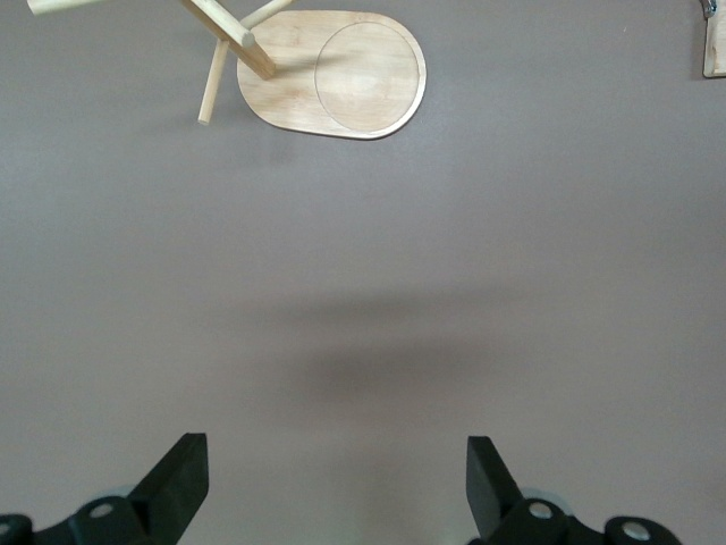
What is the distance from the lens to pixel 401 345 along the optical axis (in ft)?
1.805

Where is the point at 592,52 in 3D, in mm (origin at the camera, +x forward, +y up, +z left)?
(487, 251, -253)

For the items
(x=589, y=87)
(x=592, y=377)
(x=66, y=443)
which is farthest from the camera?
(x=66, y=443)

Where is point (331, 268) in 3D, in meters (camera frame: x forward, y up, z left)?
(0.538, 0.011, 0.042)

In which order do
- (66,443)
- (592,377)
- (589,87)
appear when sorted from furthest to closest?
(66,443), (592,377), (589,87)

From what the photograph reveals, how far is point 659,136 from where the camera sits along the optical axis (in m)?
0.499

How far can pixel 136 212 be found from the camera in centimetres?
53.5

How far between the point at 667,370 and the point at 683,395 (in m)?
0.041

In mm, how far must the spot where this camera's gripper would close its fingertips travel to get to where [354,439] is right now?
437

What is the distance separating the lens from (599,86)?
492 mm

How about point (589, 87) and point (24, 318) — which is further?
point (24, 318)

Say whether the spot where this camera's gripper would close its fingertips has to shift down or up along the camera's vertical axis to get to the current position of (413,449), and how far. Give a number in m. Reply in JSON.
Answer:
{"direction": "down", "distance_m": 0.162}

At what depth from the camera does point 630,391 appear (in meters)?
0.550

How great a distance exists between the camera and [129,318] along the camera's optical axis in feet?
1.832

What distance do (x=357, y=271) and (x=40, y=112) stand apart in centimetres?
42.2

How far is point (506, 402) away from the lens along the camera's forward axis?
55.8 centimetres

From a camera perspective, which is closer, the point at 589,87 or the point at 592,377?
the point at 589,87

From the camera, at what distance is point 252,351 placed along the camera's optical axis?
559 millimetres

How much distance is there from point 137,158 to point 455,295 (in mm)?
417

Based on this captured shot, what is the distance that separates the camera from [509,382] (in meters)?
0.553

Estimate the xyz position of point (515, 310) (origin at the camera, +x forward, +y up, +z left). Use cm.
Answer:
(53.8, -4.1, -18.3)

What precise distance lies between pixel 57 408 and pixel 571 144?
73.3 centimetres

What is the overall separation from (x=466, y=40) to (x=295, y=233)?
294 millimetres

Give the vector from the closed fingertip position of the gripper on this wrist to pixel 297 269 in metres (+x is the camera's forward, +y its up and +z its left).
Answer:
(0.375, 0.072, 0.074)

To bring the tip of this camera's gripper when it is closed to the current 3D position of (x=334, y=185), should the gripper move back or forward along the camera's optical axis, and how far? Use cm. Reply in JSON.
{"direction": "forward", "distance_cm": 35.7}

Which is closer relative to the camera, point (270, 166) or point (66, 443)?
point (270, 166)

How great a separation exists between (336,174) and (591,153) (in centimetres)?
29.7
